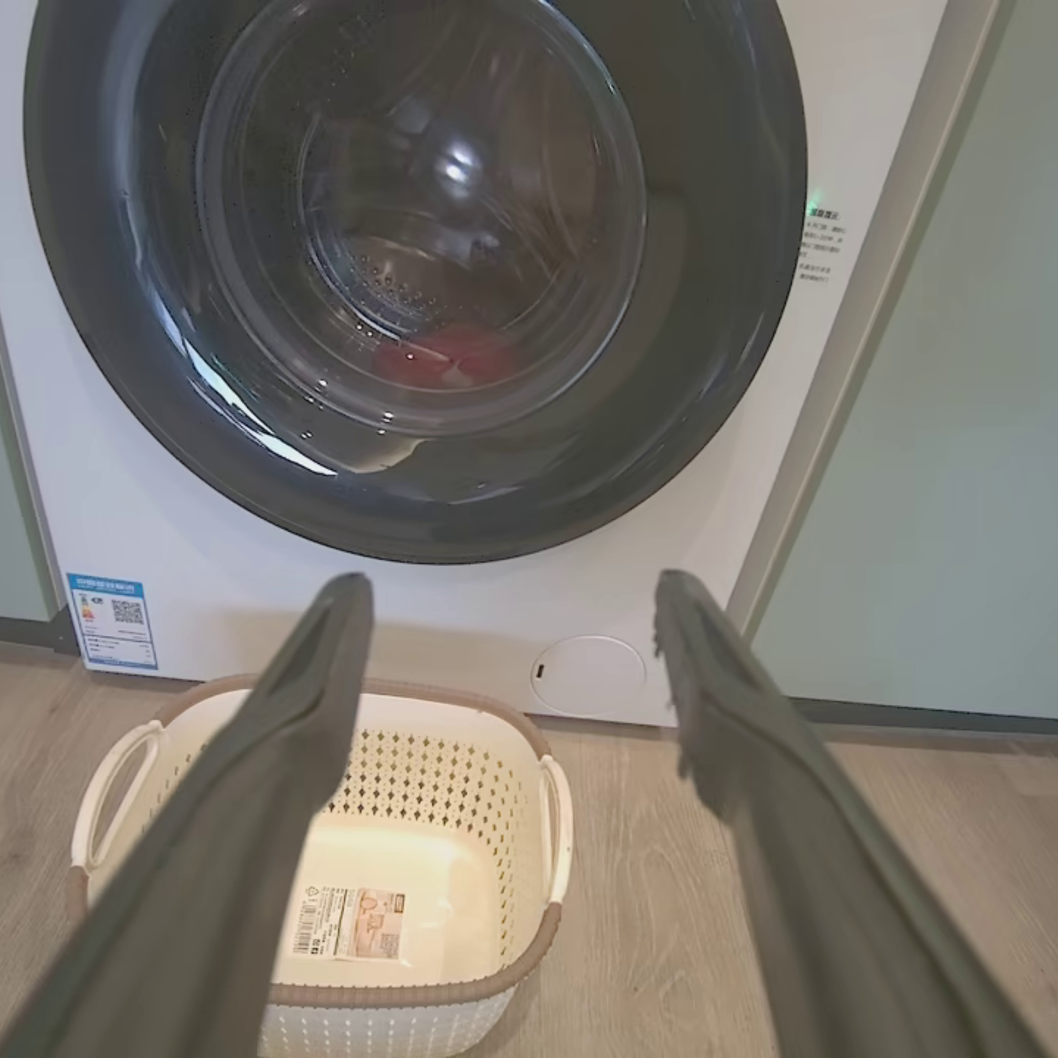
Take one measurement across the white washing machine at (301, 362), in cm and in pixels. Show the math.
Physical span ≈ 60.4 cm
Edges: (8, 362), (817, 362)
Span in the image = 817 - 8 = 809 px
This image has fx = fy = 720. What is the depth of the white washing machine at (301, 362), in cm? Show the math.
Distance = focal length · physical span / span in the image = 720 · 60.4 / 809 = 53.8 cm
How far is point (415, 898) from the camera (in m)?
0.576
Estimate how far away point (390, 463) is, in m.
0.544
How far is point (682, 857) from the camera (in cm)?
64.8
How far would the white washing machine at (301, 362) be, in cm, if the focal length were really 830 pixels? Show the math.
Distance = focal length · physical span / span in the image = 830 · 60.4 / 809 = 62.0 cm
